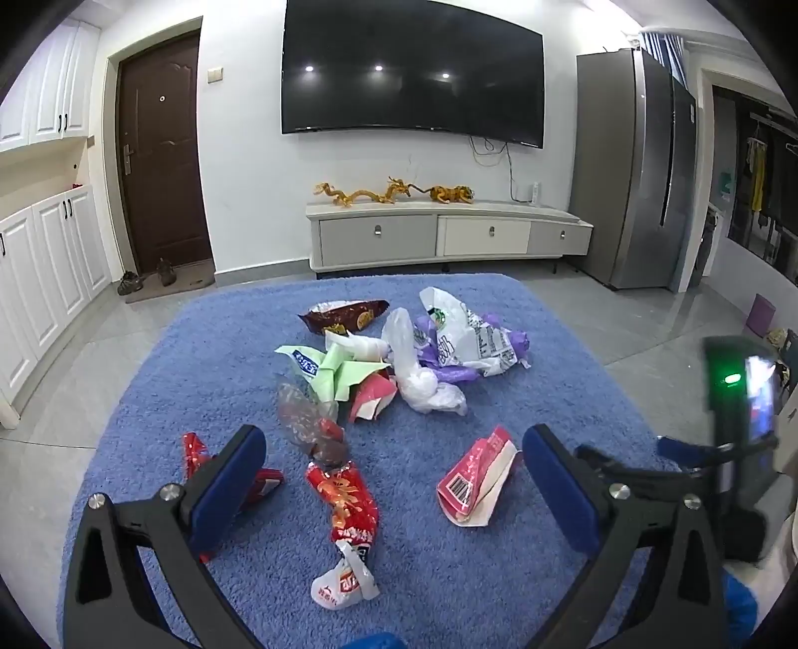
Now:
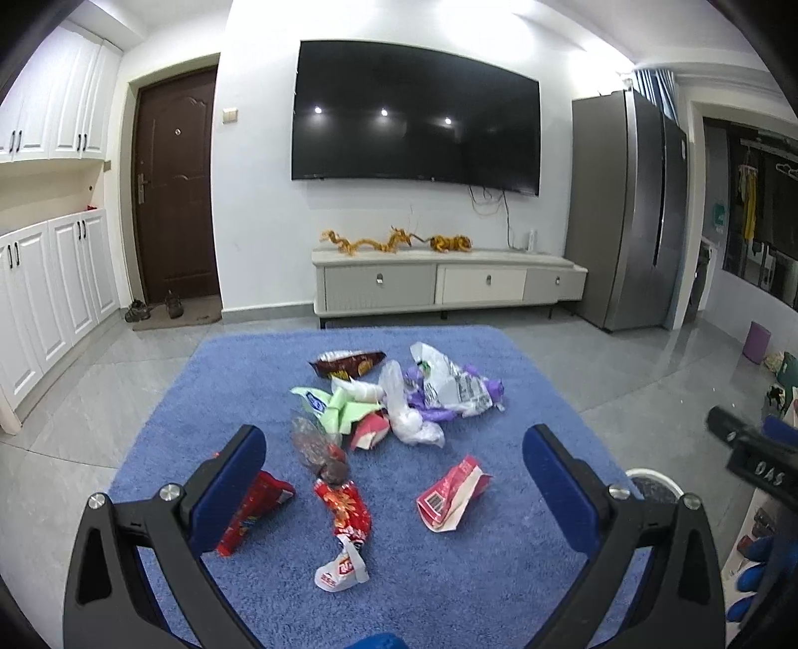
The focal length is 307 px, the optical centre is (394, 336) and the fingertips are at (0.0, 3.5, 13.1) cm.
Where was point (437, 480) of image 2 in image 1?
[459, 457]
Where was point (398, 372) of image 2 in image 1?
[407, 322]
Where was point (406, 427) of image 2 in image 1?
[417, 391]
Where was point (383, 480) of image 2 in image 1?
[391, 458]
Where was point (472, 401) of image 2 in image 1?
[494, 357]
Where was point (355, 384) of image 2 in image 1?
[354, 339]
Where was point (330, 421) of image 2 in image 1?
[324, 386]
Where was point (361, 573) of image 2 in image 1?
[368, 588]
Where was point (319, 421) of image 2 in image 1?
[311, 386]
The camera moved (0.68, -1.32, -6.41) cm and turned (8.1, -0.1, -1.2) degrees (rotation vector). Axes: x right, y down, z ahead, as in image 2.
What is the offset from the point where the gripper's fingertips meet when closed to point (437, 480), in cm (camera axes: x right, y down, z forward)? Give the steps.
Same point in image 1: (459, 457)
Lens distortion: too large to triangulate
Depth ≈ 27.4 cm
Right of the camera ≈ 4.2 cm
Down from the camera ≈ 14.0 cm
Offset = (right, down, depth) − fingertips = (4.2, 14.0, 27.4) − (0.0, 3.5, 13.1) = (4.2, 10.5, 14.3) cm
Would closing now pinch that exact spot? no
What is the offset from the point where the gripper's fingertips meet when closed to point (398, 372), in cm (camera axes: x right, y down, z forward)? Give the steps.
Same point in image 1: (407, 322)
Lens distortion: small
With the camera's turn undone = (407, 322) rotated by (-8.1, 0.1, 1.2) degrees = (407, 366)
Parallax in x = 407 − 398 = 9 px, too small to triangulate
Depth ≈ 32.4 cm
Right of the camera = (x − centre x) × depth / focal length = (398 − 394) × 32.4 / 307 = 0.4 cm
Down from the camera = (y − centre y) × depth / focal length = (372 − 336) × 32.4 / 307 = 3.8 cm
Offset = (right, down, depth) − fingertips = (0.4, 3.8, 32.4) − (0.0, 3.5, 13.1) = (0.4, 0.3, 19.3) cm
Would closing now pinch that exact spot? no
